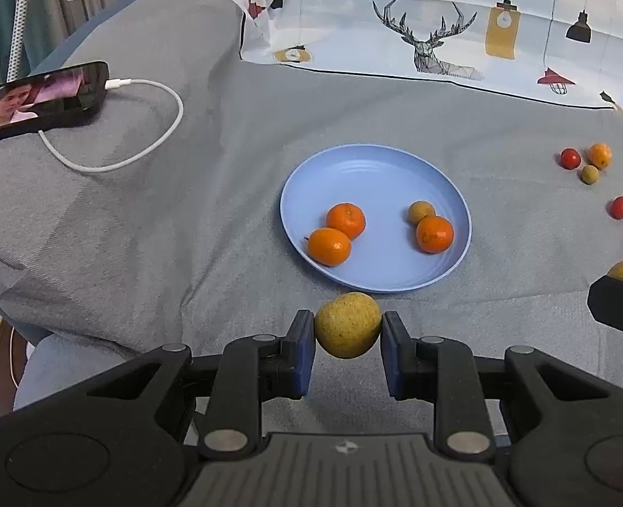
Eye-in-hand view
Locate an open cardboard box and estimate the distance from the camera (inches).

not in the image

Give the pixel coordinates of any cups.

not in the image

Could you estimate how far the yellow fruit located at (x=349, y=325) is from the camera (inches)? A rough figure will do. Just the number.

5

Find the distance between the blue plate located at (x=307, y=183) and the surface at (x=246, y=212). Give it in inches. A rough figure will do. Just the number.

3

